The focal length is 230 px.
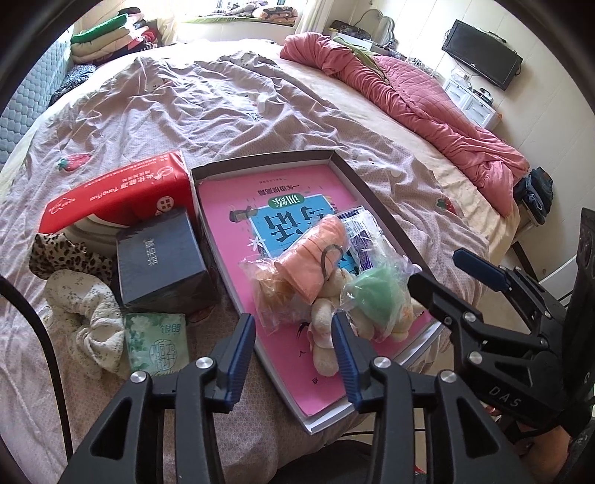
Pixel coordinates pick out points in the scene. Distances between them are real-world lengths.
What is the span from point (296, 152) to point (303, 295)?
0.731 feet

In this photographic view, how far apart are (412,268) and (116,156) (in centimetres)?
47.0

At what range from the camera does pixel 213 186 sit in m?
0.262

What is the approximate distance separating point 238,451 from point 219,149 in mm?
388

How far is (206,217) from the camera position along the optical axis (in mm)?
242

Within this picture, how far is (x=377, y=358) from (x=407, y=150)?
1.578ft

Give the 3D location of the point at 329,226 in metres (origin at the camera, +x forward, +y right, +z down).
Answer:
(0.219, 0.033, -0.033)

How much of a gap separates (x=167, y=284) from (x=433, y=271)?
0.340 metres

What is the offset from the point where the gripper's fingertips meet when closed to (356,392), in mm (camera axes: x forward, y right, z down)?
(-63, 21, 11)

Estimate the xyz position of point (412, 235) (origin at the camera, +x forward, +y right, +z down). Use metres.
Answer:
(0.311, 0.177, -0.038)

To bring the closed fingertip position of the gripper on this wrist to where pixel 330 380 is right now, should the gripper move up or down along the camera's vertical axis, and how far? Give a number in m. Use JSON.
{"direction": "down", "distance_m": 0.075}

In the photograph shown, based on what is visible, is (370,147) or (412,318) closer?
(412,318)

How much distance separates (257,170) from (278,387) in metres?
0.264

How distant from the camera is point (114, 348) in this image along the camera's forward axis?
120mm

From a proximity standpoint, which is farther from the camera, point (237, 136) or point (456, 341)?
point (237, 136)

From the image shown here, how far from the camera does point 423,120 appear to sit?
57.7 centimetres

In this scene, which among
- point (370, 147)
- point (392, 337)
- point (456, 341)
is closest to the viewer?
point (456, 341)

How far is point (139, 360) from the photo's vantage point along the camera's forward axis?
0.128m

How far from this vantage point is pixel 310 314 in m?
0.197

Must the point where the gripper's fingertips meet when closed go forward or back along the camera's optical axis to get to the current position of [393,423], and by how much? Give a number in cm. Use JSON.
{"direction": "back", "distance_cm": 8.3}

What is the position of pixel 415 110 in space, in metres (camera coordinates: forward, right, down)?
(0.575, 0.409, -0.510)

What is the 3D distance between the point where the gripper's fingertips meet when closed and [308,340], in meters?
0.086

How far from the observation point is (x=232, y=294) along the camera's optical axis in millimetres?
182

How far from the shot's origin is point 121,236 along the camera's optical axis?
0.518 feet

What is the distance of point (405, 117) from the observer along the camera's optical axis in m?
0.609

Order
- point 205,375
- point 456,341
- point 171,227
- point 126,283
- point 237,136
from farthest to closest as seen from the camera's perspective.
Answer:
1. point 237,136
2. point 171,227
3. point 126,283
4. point 456,341
5. point 205,375

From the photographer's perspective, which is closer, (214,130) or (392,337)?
(392,337)
